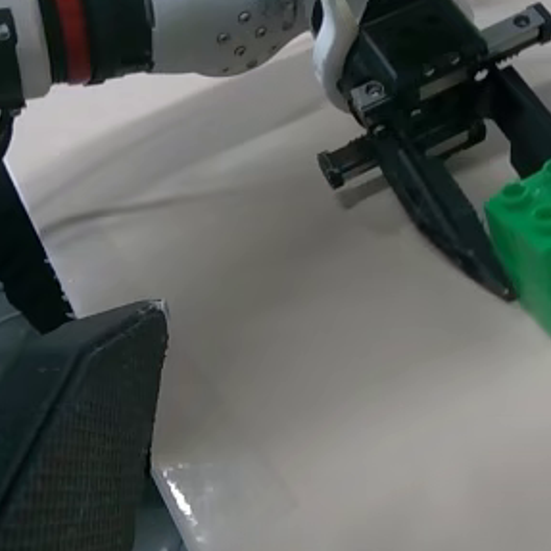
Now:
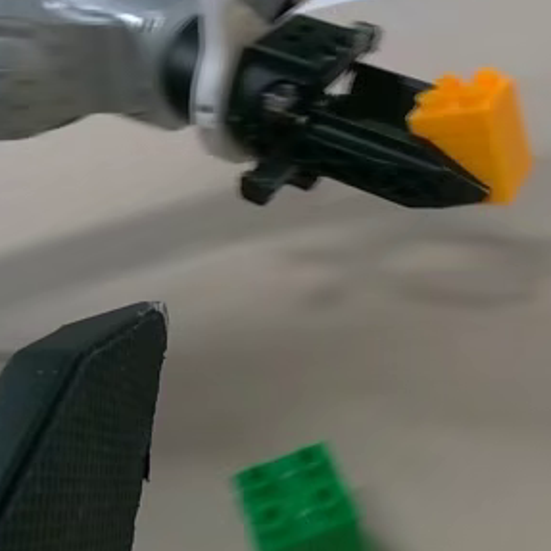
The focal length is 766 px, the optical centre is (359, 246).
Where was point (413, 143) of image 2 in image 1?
moved
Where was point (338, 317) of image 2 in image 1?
hidden
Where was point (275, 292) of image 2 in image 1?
hidden
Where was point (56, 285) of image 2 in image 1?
[139, 141]
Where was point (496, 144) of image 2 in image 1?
moved
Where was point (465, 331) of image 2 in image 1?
out of view
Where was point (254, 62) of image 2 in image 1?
moved
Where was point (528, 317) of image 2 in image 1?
out of view
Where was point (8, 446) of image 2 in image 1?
on the gripper
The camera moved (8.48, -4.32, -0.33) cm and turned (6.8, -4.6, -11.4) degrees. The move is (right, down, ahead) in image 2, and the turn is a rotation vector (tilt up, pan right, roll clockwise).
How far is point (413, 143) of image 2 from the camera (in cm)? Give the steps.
Same point in image 1: it moved, so can't triangulate
Depth ≈ 27.0 cm
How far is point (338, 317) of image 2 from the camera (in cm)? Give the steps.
Same point in image 1: hidden, so can't triangulate
Depth ≈ 33.1 cm
